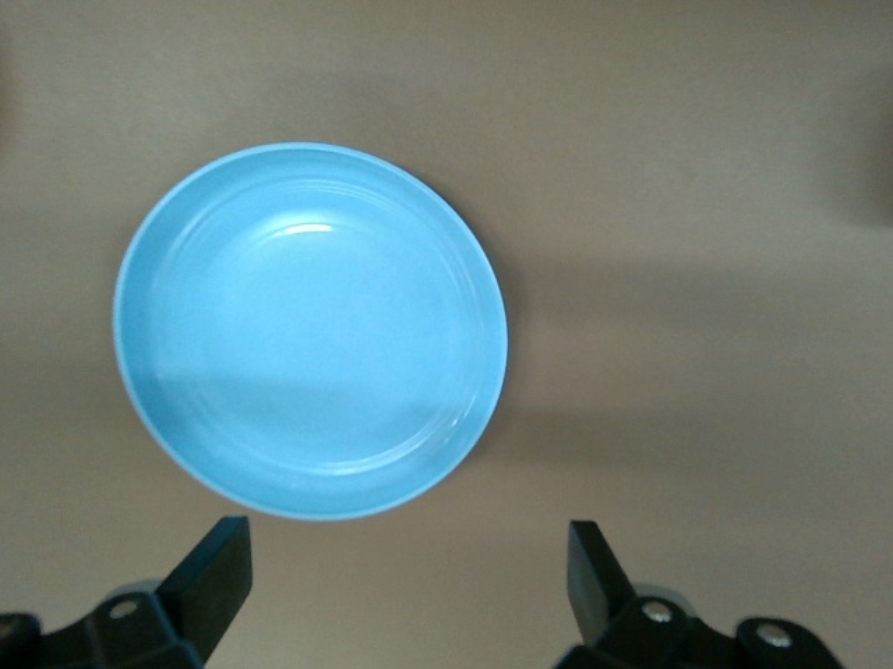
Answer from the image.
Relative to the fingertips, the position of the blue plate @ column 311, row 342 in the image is higher.
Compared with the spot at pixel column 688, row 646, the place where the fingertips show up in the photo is higher.
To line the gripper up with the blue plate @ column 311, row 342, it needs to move 6 cm to the left.
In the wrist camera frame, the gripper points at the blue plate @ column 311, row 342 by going up.
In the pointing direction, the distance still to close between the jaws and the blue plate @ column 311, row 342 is 13 cm.
